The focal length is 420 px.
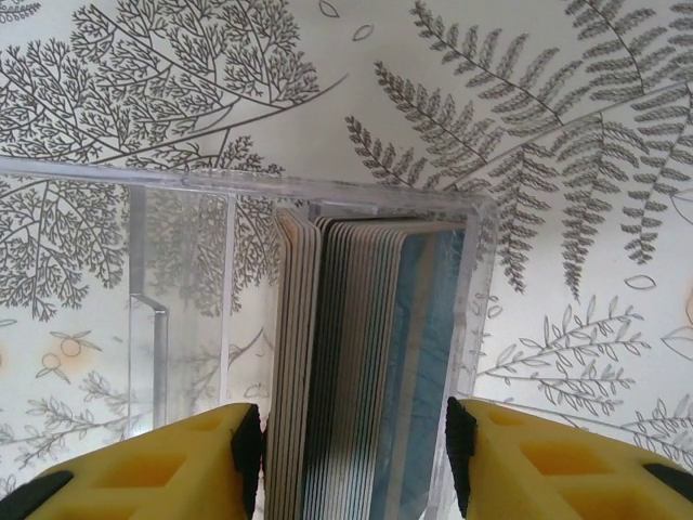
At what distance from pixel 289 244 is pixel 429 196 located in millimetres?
61

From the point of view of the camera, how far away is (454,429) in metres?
0.088

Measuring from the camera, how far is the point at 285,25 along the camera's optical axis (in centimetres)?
12.6

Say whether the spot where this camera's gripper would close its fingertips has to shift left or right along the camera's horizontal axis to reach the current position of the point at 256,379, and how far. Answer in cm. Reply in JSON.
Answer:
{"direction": "left", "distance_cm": 3.3}

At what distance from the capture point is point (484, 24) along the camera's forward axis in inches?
4.86

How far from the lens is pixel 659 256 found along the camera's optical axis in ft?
0.432

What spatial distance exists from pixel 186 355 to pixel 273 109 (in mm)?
87

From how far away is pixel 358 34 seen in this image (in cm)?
12.5

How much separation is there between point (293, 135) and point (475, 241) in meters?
0.066

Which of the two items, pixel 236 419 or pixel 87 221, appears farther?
pixel 87 221

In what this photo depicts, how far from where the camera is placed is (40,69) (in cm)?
13.1

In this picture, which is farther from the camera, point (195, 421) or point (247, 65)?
point (247, 65)

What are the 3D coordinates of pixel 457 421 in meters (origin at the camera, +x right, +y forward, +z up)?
(0.022, 0.086, -0.033)

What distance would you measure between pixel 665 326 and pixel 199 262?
15.3 cm

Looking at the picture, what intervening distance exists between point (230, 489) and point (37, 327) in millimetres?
116

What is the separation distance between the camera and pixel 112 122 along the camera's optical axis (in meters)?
0.133

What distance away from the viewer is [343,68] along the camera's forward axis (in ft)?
0.417

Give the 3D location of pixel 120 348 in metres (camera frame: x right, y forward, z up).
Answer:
(-0.079, 0.145, -0.031)

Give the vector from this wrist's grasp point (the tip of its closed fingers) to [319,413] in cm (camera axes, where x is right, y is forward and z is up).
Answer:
(-0.8, 0.1, 0.1)

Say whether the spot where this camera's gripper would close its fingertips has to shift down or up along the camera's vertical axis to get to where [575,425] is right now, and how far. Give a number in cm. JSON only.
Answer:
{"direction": "down", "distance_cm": 2.1}

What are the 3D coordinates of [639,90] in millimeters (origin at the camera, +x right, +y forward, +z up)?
(86, 124, 50)

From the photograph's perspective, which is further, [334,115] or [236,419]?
[334,115]

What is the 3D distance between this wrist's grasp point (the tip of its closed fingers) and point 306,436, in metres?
0.011

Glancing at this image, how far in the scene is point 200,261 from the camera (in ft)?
0.455

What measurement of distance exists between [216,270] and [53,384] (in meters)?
0.074
